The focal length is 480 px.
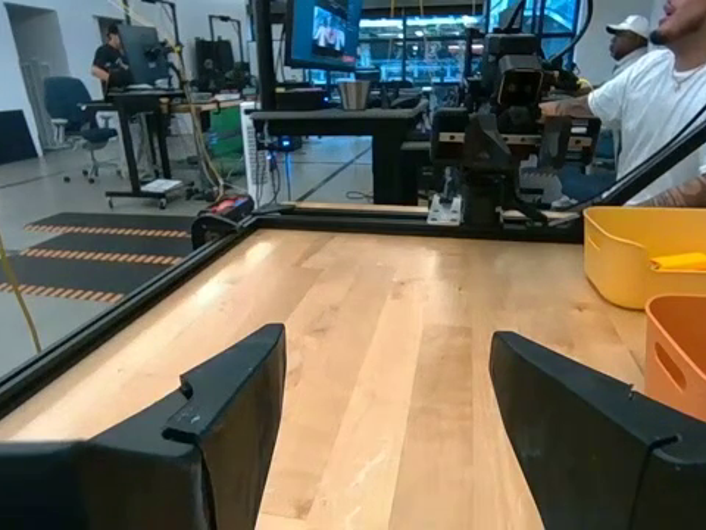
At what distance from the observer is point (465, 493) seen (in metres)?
0.285

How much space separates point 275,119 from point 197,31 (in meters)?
4.139

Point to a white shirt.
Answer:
(647, 103)

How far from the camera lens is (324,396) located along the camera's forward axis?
0.375m

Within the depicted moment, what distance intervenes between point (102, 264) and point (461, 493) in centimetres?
311.0

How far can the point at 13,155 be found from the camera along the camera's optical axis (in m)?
5.373

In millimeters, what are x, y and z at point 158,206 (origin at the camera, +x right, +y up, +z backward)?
(-1688, 503, -4133)

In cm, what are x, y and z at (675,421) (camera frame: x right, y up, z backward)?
(4.5, -2.2, -6.5)

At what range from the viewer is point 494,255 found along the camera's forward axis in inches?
25.89

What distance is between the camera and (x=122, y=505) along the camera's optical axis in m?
0.043

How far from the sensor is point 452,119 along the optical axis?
53.9cm

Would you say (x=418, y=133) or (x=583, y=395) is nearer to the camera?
(x=583, y=395)

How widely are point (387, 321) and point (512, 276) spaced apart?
198 mm

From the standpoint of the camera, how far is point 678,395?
0.284 metres

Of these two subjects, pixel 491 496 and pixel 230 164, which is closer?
pixel 491 496

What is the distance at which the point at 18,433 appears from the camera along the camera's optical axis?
0.341m

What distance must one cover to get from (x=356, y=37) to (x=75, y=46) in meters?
4.677

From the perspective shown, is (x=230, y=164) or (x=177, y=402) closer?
(x=177, y=402)
